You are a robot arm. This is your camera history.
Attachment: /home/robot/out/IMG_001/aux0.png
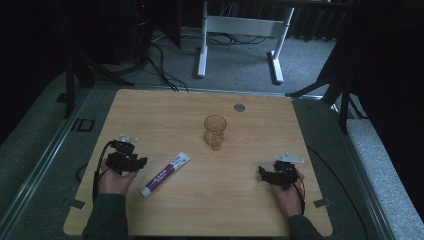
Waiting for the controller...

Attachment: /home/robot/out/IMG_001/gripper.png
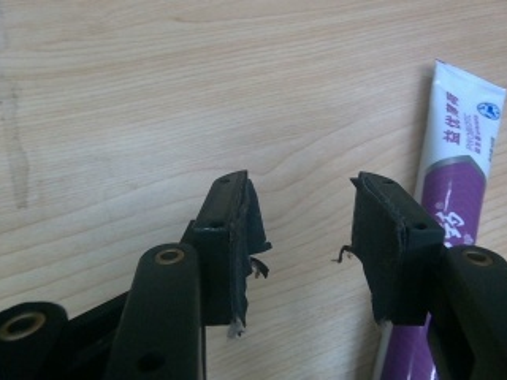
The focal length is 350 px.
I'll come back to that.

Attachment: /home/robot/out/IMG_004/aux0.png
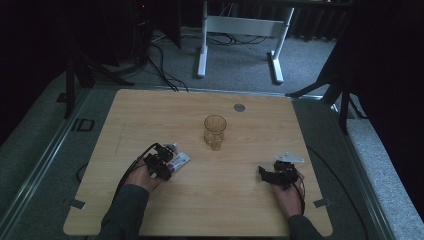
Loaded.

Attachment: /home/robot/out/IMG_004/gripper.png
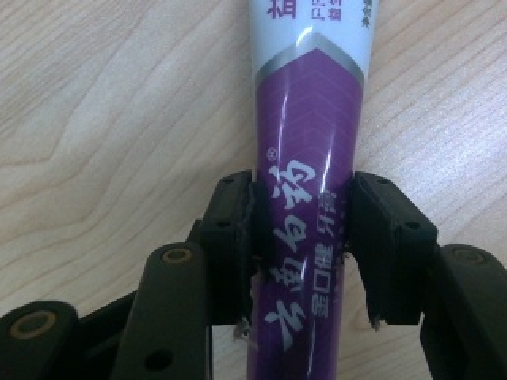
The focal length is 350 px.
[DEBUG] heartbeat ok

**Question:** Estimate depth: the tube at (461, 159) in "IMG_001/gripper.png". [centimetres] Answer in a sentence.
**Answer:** In camera coordinates, the tube at (461, 159) in "IMG_001/gripper.png" has a depth of 16.3 cm.

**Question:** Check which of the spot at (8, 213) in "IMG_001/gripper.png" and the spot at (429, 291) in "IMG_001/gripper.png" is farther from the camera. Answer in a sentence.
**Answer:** When the spot at (8, 213) in "IMG_001/gripper.png" and the spot at (429, 291) in "IMG_001/gripper.png" are compared by camera distance, the farther is the spot at (8, 213) in "IMG_001/gripper.png".

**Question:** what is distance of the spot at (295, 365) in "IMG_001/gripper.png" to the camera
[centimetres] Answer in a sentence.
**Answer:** Along the camera's viewing axis, the spot at (295, 365) in "IMG_001/gripper.png" is 15.5 cm out.

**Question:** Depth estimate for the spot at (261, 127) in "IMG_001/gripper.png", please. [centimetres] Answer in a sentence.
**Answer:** The z-distance from the camera to the spot at (261, 127) in "IMG_001/gripper.png" is 18.9 cm.

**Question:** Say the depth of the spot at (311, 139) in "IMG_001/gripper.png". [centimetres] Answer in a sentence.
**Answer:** The spot at (311, 139) in "IMG_001/gripper.png" appears at a camera distance of 18.7 cm.

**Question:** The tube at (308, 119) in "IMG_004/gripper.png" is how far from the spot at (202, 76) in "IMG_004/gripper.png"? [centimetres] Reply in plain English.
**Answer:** Straight-line distance, the spot at (202, 76) in "IMG_004/gripper.png" to the tube at (308, 119) in "IMG_004/gripper.png": 5.2 cm.

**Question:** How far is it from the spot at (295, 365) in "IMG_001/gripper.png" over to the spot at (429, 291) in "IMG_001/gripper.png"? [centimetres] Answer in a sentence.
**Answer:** The distance separating the spot at (295, 365) in "IMG_001/gripper.png" and the spot at (429, 291) in "IMG_001/gripper.png" is roughly 10.1 cm.

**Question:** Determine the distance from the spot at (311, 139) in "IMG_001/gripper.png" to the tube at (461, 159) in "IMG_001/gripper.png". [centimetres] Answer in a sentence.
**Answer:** The actual distance between the spot at (311, 139) in "IMG_001/gripper.png" and the tube at (461, 159) in "IMG_001/gripper.png" is close to 7.6 cm.

